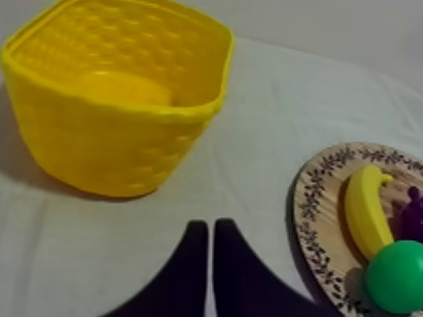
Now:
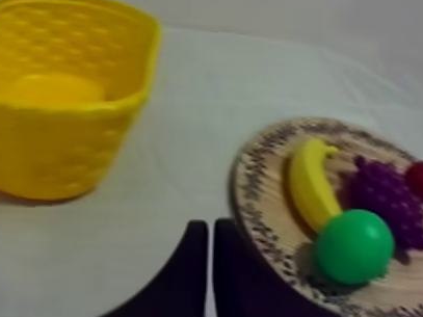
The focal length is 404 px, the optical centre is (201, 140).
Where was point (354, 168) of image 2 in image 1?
[408, 199]
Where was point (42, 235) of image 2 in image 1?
[98, 231]
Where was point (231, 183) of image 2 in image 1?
[290, 201]
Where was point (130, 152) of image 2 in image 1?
[193, 159]
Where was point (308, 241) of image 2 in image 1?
[358, 266]
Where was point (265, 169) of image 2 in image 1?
[323, 191]
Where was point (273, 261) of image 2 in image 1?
[324, 282]
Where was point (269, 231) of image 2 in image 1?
[322, 252]
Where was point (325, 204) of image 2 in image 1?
[379, 231]
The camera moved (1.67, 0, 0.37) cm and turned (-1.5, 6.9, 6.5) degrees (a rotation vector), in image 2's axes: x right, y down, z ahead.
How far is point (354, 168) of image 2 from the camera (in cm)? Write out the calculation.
Same point in image 1: (408, 199)
Lens distortion: too large to triangulate
Depth ~ 48.5 cm
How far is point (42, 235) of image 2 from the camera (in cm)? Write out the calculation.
Same point in image 1: (98, 231)
Lens distortion: too large to triangulate
Depth ~ 31.3 cm
